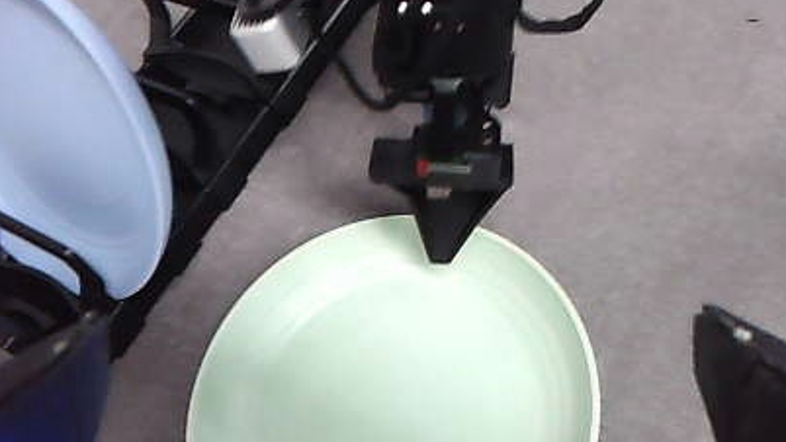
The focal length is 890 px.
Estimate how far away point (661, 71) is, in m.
0.52
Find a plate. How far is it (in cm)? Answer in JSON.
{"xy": [392, 433], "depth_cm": 44.2}
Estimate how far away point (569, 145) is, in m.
0.51
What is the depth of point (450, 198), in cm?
43.8
